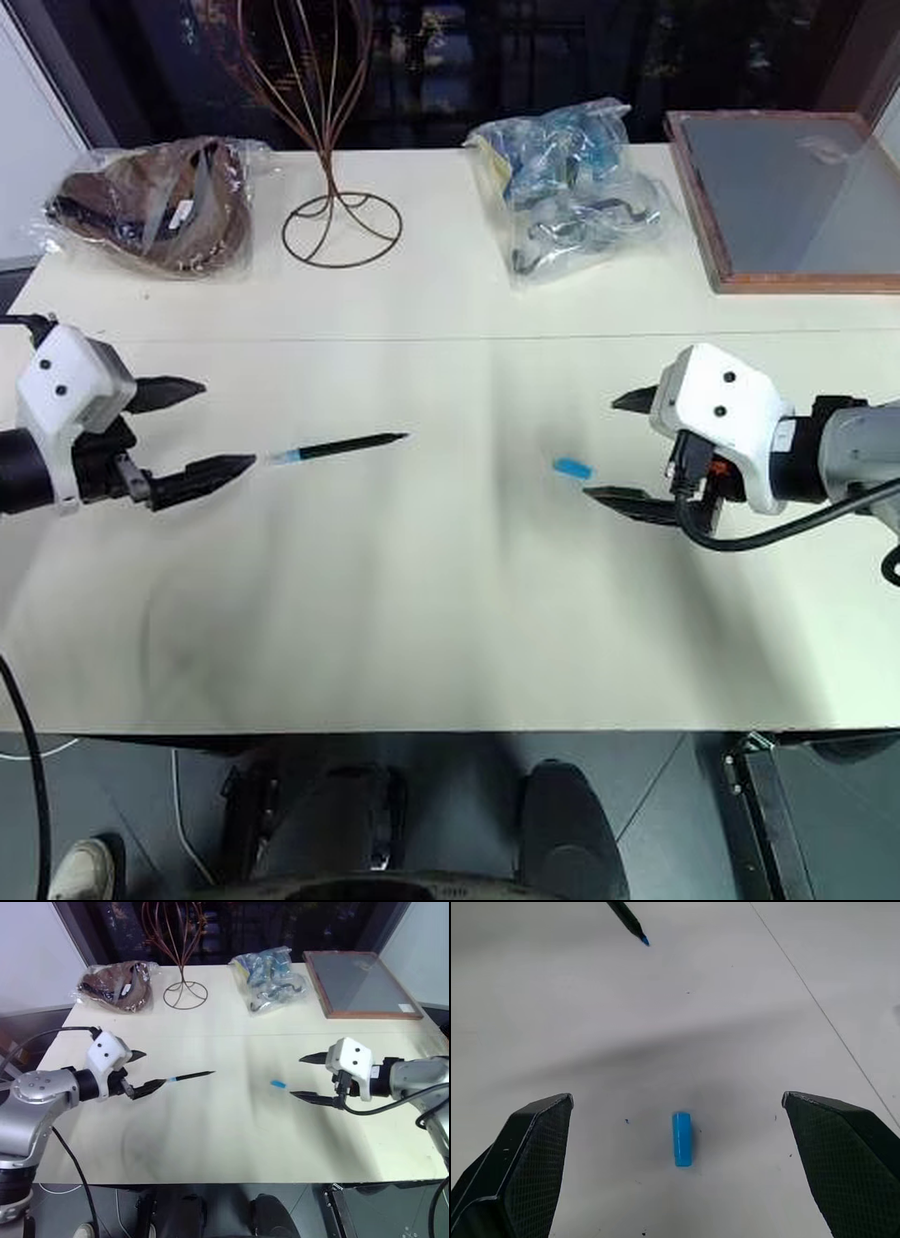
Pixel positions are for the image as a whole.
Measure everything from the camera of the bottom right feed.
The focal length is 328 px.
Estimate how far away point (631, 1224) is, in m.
0.162
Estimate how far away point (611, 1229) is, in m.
0.155
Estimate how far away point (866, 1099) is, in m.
0.269
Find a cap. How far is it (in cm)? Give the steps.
Location: (682, 1138)
Opposite edges: (682, 1112), (682, 1167)
Apparent size = 1167 - 1112 = 55 px
Real size ≈ 3.6 cm
Distance from the camera = focal length · real size / apparent size = 328 · 3.6 / 55 = 21.5 cm
